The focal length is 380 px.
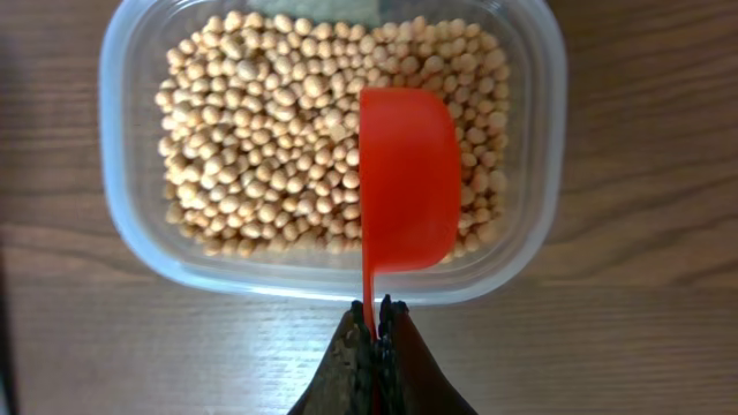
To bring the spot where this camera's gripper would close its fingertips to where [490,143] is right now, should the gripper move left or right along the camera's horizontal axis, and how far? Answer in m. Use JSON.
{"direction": "right", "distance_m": 0.047}

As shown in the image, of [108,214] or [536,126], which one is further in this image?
[108,214]

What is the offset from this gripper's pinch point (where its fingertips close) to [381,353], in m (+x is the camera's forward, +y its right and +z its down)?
(-0.021, 0.003, -0.006)

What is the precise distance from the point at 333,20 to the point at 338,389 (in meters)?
0.13

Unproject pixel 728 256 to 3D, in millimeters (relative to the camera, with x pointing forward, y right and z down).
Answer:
(188, 184, 26)

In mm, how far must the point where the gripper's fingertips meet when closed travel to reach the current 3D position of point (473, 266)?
59

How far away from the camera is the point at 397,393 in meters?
0.06

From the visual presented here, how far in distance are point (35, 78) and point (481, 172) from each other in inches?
9.76

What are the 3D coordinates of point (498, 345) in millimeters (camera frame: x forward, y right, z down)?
(204, 73, 77)

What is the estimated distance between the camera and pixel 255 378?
0.718ft

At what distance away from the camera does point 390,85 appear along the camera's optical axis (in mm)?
145

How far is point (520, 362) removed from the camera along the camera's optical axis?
0.20m

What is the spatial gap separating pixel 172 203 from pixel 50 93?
0.440 ft

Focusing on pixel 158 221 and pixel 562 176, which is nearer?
pixel 158 221

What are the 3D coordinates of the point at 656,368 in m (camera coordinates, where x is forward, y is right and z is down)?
(0.197, 0.155, 0.087)

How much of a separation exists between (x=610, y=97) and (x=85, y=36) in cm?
28.0

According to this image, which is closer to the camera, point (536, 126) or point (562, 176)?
point (536, 126)

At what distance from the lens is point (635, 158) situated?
187 millimetres

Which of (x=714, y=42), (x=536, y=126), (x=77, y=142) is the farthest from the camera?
(x=77, y=142)

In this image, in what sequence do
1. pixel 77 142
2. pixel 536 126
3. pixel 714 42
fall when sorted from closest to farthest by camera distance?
pixel 536 126, pixel 714 42, pixel 77 142

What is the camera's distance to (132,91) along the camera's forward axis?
0.14m

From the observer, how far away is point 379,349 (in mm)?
75

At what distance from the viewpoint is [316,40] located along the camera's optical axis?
145 mm

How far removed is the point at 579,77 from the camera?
185mm

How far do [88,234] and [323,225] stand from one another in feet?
0.54

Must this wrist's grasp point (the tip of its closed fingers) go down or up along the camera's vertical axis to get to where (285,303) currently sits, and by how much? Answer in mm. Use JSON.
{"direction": "down", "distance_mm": 21}
